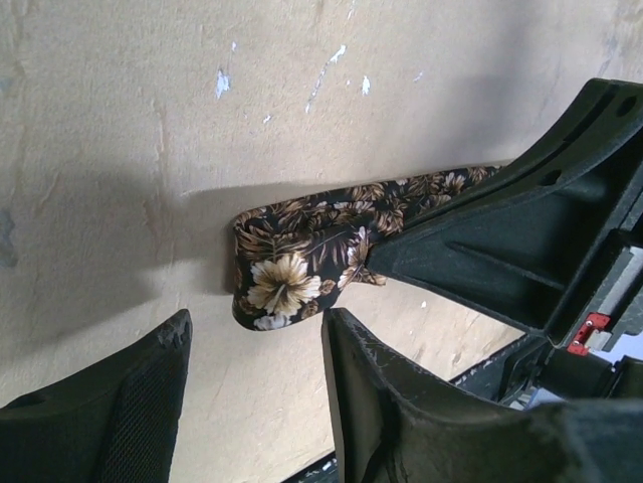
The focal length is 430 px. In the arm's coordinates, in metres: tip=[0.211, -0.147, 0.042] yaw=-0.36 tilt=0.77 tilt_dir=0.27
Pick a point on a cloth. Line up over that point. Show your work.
Cloth: pixel (306, 236)
Where the gripper would land: (240, 300)
Offset right in the image ≈ 0.028 m
Offset up in the image ≈ 0.019 m
Image right, in the arm's axes = (cos(yaw), sin(yaw)) = (cos(-0.36), sin(-0.36)) = (0.936, -0.352)
Image up, in the arm's axes = (-sin(yaw), cos(yaw)) = (0.352, 0.936)
Move = offset right × image right + offset up × image up = 0.028 × (0.936, -0.352) + 0.019 × (0.352, 0.936) = (0.033, 0.008) m
Target = tip + move = (0.211, -0.147) + (0.033, 0.008) = (0.244, -0.139) m
Length of the move = √(0.033² + 0.008²) = 0.034 m
Lined up before moving (within 0.02 m)? 0.034 ≥ 0.02, so no
